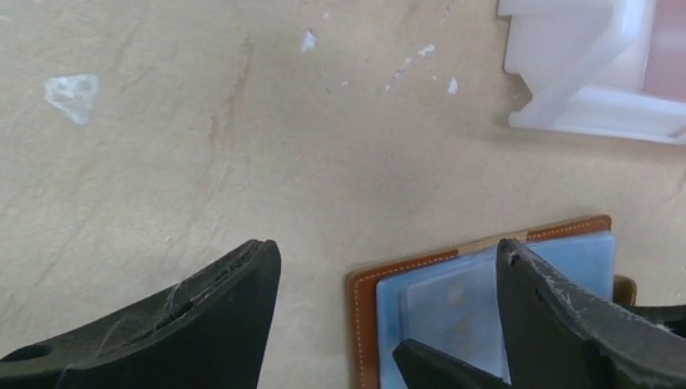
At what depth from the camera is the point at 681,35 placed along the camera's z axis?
0.260 meters

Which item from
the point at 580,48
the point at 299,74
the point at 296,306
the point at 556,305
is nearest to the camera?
the point at 556,305

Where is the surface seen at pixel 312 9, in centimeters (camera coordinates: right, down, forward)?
(-1.2, -7.4, 21.4)

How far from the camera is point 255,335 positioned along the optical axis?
132mm

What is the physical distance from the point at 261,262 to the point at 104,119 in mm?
100

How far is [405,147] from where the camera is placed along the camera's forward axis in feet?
0.797

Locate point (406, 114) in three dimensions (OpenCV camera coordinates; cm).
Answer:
(2.9, -3.6, 23.9)

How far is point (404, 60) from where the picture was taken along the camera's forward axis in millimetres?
233

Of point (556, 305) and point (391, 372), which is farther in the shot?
point (391, 372)

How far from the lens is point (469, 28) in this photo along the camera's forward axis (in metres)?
0.240

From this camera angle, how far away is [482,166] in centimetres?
26.0

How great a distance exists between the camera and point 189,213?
0.709ft

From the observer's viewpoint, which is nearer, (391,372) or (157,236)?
(157,236)

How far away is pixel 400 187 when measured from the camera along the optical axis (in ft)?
0.808

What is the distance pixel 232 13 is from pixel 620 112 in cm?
17.1

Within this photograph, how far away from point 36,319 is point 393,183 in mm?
143

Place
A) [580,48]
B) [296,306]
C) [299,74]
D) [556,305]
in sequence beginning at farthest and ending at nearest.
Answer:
[296,306], [299,74], [580,48], [556,305]

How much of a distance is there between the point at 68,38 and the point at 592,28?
18.4 cm

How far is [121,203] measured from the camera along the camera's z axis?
207 mm

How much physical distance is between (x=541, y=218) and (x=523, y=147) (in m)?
0.043

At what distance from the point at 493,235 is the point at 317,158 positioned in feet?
0.341

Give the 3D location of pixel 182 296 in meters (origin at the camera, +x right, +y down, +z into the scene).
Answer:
(-0.029, 0.018, 0.103)
